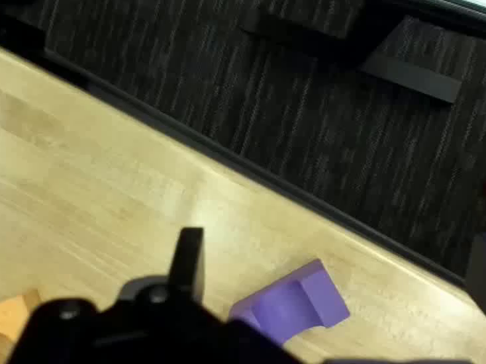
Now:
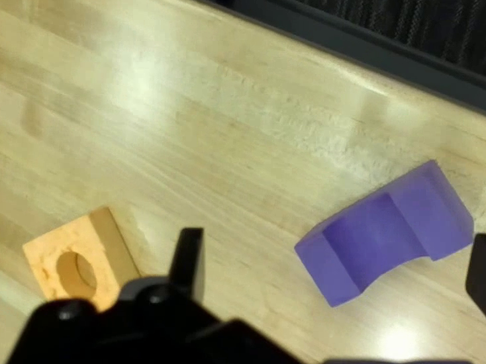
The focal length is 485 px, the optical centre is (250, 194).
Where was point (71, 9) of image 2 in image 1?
[28, 114]
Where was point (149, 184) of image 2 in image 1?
[84, 268]
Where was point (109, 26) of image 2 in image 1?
[66, 134]
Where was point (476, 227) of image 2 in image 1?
[346, 306]
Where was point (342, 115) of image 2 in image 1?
[258, 223]
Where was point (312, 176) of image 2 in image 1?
[232, 267]
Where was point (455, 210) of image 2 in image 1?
[337, 293]
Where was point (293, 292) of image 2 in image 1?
hidden
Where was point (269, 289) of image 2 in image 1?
hidden
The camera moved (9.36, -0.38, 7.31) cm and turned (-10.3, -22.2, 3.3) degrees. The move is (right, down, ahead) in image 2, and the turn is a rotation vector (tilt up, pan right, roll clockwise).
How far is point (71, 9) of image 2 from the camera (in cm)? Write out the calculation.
Match in image 1: (28, 114)
Lens distortion: small
Corrected for the turn = (28, 114) rotated by (10.3, 22.2, -3.3) degrees = (219, 39)
Shift in x = 219 − 71 = 148 px
Pixels from centre = 219 − 250 = -31 px
Depth = (focal length × move right − pixels from centre × move ahead) / shift = (485 × 9.36 − (-31) × 7.31) / 148 = (4539.6 − (-226.61)) / 148 = 4766.21 / 148 = 32.2 cm
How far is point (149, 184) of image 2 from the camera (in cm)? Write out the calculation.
Match in image 1: (84, 268)
Lens distortion: small
Corrected for the turn = (84, 268) rotated by (10.3, 22.2, -3.3) degrees = (281, 181)
Shift in x = 281 − 149 = 132 px
Pixels from centre = 281 − 250 = 31 px
Depth = (focal length × move right − pixels from centre × move ahead) / shift = (485 × 9.36 − 31 × 7.31) / 132 = (4539.6 − 226.61) / 132 = 4312.99 / 132 = 32.7 cm
